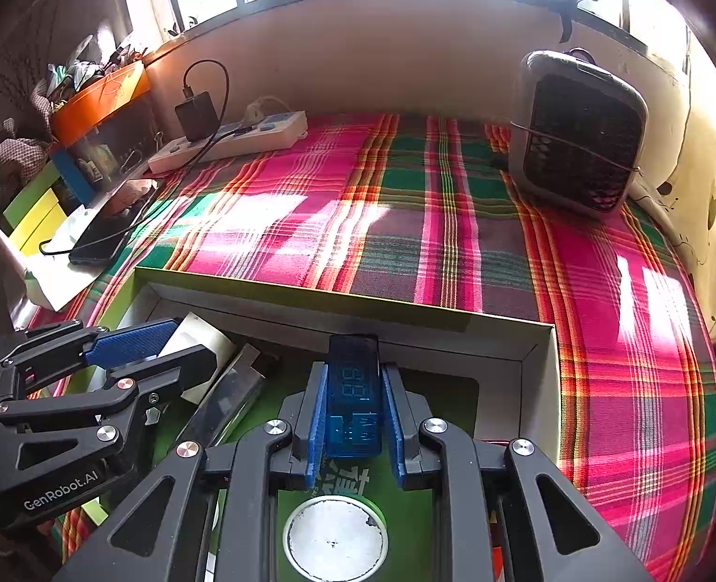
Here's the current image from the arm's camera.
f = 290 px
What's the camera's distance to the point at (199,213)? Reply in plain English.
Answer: 24.1 centimeters.
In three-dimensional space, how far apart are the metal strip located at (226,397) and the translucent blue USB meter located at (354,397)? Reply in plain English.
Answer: roughly 6.2 centimeters
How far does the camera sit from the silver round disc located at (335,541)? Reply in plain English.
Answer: Somewhere near 6.5 centimeters.
